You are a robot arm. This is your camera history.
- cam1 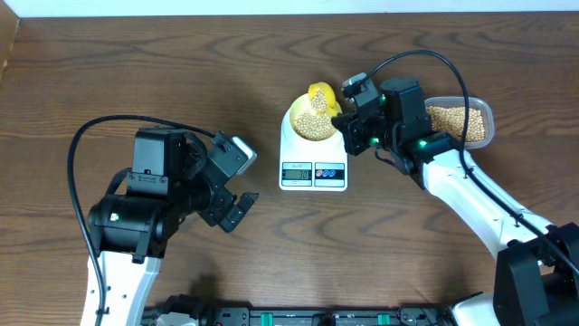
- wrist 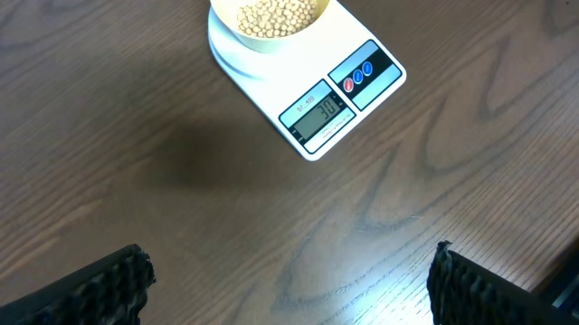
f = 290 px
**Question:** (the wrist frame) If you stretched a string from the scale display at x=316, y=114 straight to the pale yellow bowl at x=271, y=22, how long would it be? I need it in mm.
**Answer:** 106 millimeters.

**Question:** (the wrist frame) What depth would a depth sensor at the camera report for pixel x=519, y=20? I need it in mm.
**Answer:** 356 millimeters.

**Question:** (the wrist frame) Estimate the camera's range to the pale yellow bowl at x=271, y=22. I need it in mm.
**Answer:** 299 millimeters.

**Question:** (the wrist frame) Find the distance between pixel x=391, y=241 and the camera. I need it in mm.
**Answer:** 309 millimeters.

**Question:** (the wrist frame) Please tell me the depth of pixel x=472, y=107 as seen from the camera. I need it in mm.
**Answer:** 336 millimeters.

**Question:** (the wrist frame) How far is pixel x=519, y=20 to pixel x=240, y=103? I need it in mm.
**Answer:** 355 millimeters.

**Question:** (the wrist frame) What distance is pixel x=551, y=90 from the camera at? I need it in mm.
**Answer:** 338 millimeters.

